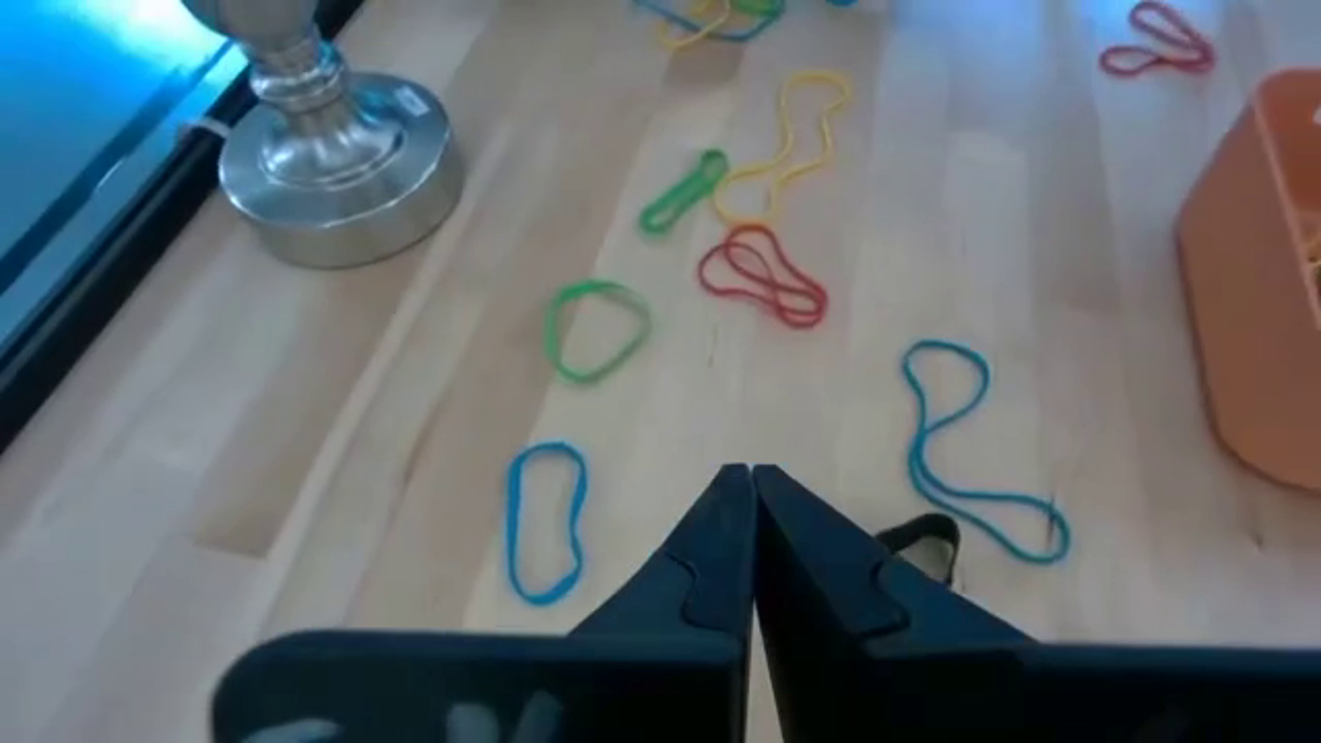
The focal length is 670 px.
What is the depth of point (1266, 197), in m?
0.29
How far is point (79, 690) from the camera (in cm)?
26.0
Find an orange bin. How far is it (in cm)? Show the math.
Position in the image: (1249, 217)
Opposite edges: (1248, 106), (1248, 463)
Span in the image = 463 − 106 = 357 px
True span ≈ 16.9 cm
Depth = focal length × true span ÷ span in the image = 670 × 16.9 ÷ 357 = 31.7 cm
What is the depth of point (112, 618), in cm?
27.3
